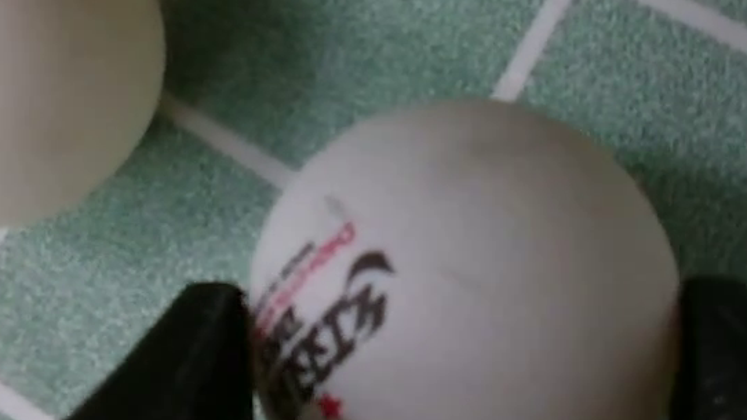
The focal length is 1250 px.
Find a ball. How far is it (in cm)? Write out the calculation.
Position in the image: (463, 262)
Edges: (252, 313), (677, 313)
Size in the image = 677 - 252 = 425 px
Real size ≈ 3.6 cm
Distance from the camera = focal length × real size / size in the image = 1250 × 3.6 / 425 = 10.6 cm
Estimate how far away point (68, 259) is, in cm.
15.2
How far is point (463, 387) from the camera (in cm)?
9.6
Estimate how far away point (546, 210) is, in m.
0.102
